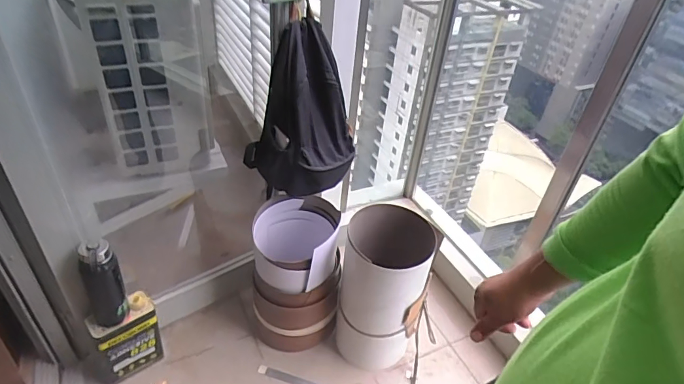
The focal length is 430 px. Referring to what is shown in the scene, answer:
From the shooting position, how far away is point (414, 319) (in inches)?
50.11

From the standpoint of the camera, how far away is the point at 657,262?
0.22 m

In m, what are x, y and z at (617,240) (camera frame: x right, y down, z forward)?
(0.293, 0.052, 0.461)

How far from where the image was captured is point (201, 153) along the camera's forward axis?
1523 millimetres

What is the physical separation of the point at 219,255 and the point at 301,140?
0.77 meters

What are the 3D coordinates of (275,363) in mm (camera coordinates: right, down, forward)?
(-209, 541, 1365)

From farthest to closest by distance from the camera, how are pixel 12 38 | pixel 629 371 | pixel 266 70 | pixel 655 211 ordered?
pixel 266 70, pixel 12 38, pixel 655 211, pixel 629 371

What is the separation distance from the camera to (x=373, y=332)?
4.043 feet

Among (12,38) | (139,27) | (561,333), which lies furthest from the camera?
(12,38)

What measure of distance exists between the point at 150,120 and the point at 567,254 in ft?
4.14

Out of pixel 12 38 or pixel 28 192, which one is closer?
pixel 28 192

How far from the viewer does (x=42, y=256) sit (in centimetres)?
103.4

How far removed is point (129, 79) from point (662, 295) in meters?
1.37

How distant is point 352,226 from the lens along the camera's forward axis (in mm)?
1244

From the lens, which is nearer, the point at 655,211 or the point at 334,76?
the point at 655,211

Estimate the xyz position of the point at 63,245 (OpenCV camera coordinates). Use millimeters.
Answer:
(-655, 125, 1017)

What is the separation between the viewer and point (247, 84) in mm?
2195

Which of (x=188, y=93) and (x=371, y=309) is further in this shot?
(x=188, y=93)

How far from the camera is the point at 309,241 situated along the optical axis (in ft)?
4.57

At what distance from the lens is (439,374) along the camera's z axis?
1.37m

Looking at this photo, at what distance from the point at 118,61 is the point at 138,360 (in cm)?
86.0

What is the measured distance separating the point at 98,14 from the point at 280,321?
0.98 metres

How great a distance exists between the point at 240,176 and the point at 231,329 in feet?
1.80
